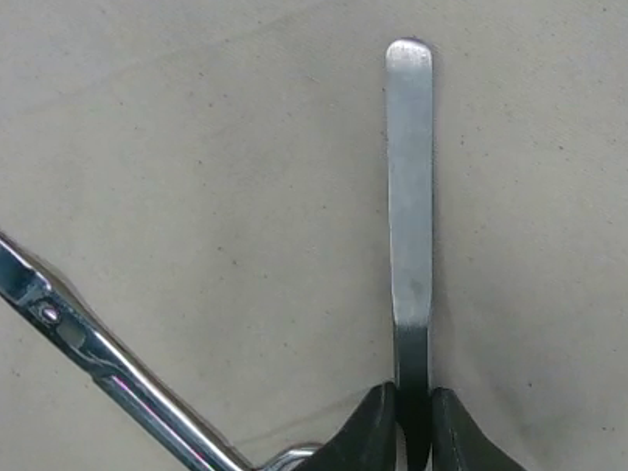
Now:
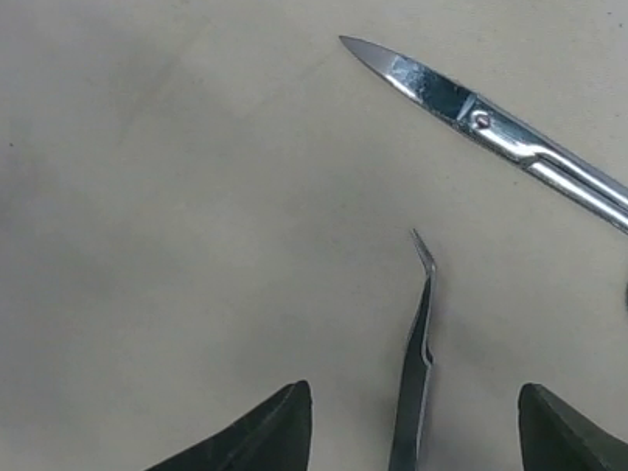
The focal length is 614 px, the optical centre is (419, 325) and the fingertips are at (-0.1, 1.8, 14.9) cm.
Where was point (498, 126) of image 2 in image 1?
[69, 327]
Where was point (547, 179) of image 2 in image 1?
[119, 398]
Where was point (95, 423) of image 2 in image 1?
out of view
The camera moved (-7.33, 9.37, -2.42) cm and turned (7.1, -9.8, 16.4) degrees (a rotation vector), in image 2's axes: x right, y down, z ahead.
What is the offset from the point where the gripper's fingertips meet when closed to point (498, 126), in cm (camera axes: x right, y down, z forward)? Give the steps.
Match in image 1: (69, 327)
Lens distortion: small
With the camera's turn undone = (69, 327) rotated by (-7.1, 9.8, -16.4) degrees = (215, 479)
Parallax in y = 479 - 126 = 353 px
Pixels from centre = 479 - 325 = 154 px
Depth = (focal length * move down - pixels from centre * move ahead) / parallax = (614 * 9.37 - 154 * (-2.42)) / 353 = (5753.18 - (-372.68)) / 353 = 6125.86 / 353 = 17.4 cm
Right of the camera = (x - centre x) * depth / focal length = (498 - 419) * 17.4 / 614 = 2.2 cm
Down from the camera = (y - centre y) * depth / focal length = (126 - 325) * 17.4 / 614 = -5.6 cm
From the fingertips = (right, down, depth) - fingertips = (2.2, -5.6, 17.4) - (-0.1, 1.8, 14.9) = (2.3, -7.4, 2.5) cm
Between the fingers? no
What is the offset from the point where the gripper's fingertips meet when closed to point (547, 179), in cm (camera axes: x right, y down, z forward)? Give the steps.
Match in image 1: (119, 398)
Lens distortion: small
With the camera's turn undone = (119, 398) rotated by (-7.1, 9.8, -16.4) degrees = (274, 534)
Parallax in y = 534 - 179 = 355 px
Pixels from centre = 534 - 325 = 209 px
Depth = (focal length * move down - pixels from centre * move ahead) / parallax = (614 * 9.37 - 209 * (-2.42)) / 355 = (5753.18 - (-505.78)) / 355 = 6258.96 / 355 = 17.6 cm
Right of the camera = (x - centre x) * depth / focal length = (547 - 419) * 17.6 / 614 = 3.7 cm
Down from the camera = (y - centre y) * depth / focal length = (179 - 325) * 17.6 / 614 = -4.2 cm
From the fingertips = (right, down, depth) - fingertips = (3.7, -4.2, 17.6) - (-0.1, 1.8, 14.9) = (3.8, -6.0, 2.7) cm
Between the fingers? no
